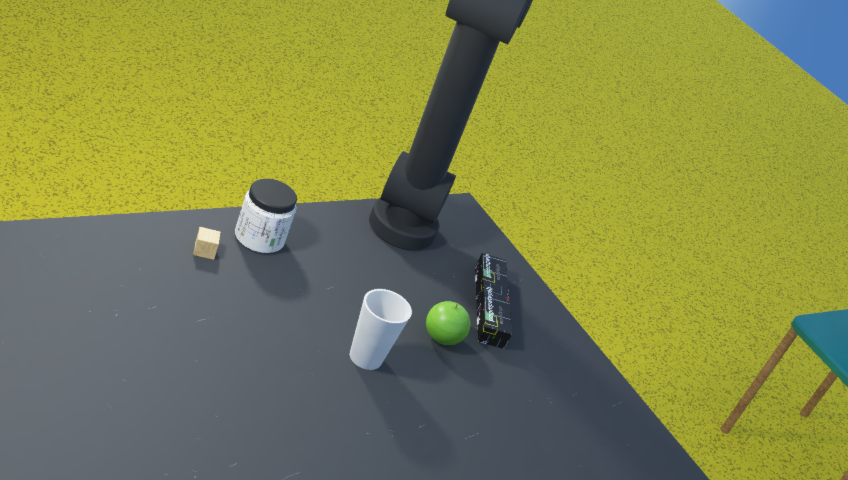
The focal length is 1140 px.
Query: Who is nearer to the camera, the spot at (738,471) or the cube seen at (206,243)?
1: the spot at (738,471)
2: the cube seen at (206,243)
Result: 2
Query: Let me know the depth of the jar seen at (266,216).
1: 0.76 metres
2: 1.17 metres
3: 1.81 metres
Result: 3
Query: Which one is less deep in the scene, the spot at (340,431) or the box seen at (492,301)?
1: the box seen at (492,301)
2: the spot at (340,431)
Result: 2
